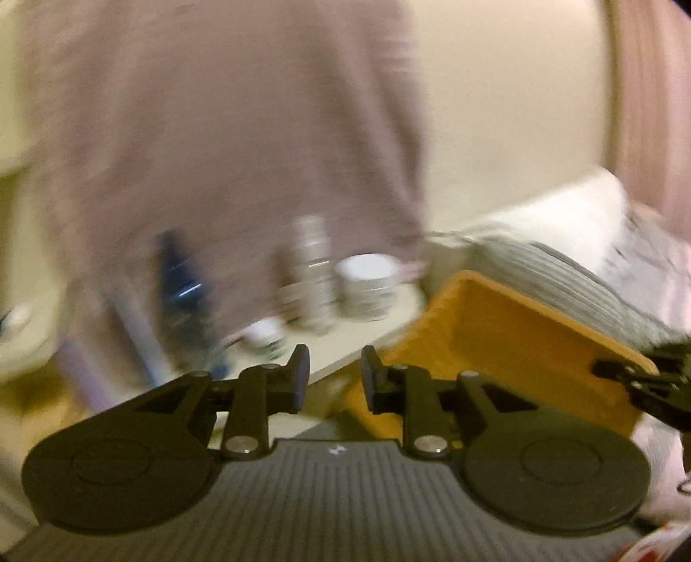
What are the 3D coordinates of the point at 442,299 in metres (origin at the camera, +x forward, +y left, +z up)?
(0.365, -0.122, -0.030)

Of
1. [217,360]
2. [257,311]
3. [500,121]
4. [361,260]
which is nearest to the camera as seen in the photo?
[217,360]

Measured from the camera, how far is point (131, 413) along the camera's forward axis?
62 millimetres

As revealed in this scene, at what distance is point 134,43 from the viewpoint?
0.16 metres

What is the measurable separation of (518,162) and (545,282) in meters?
0.43

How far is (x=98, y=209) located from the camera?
200mm

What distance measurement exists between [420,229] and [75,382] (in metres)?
0.43

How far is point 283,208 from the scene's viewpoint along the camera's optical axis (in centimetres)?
30.5

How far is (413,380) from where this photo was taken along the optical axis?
0.298 ft

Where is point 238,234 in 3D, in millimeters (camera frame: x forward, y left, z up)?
(287, 93, 37)

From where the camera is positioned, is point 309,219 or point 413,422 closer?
point 413,422

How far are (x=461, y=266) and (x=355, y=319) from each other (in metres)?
0.23

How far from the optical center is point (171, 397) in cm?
7.8

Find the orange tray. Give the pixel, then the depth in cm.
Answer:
(518,333), 33.2 cm

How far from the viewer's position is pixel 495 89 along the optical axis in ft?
1.68

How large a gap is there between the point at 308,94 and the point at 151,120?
14.5 centimetres

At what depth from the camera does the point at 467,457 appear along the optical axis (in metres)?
0.05

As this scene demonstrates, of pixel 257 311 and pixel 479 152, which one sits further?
pixel 479 152
